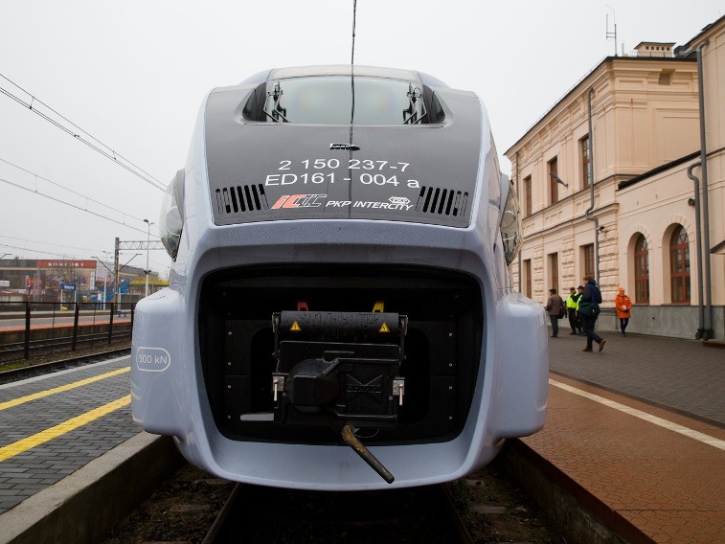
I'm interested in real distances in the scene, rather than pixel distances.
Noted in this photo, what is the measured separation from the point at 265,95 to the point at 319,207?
109 cm

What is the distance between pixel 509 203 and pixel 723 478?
2.10 metres

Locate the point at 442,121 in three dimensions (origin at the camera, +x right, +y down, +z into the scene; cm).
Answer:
(38, -71, 267)

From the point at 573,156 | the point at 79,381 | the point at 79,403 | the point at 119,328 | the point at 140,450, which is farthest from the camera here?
the point at 573,156

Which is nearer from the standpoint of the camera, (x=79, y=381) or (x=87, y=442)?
(x=87, y=442)

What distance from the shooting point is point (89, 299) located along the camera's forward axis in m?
64.5

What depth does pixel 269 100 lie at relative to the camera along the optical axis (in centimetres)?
288

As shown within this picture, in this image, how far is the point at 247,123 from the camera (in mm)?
2520

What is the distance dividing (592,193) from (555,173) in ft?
13.2

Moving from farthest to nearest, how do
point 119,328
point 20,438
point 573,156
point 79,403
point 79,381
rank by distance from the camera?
point 573,156
point 119,328
point 79,381
point 79,403
point 20,438

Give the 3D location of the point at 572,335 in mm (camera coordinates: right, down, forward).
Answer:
(6590, 2001, 17946)

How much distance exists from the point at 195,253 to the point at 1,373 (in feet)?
28.1

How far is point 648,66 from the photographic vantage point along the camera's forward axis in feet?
63.0

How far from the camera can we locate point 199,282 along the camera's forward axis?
2174mm

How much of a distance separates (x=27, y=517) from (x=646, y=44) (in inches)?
1030

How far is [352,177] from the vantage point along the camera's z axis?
2.21 m

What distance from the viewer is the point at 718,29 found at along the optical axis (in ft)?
46.9

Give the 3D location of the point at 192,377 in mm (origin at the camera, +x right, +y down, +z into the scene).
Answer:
(-652, 406, 2163)

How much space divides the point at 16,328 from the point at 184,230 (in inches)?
452

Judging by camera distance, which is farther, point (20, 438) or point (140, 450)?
point (20, 438)

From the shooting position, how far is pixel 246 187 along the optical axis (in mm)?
2206

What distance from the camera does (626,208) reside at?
1845 centimetres

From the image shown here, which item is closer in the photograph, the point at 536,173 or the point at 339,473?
the point at 339,473
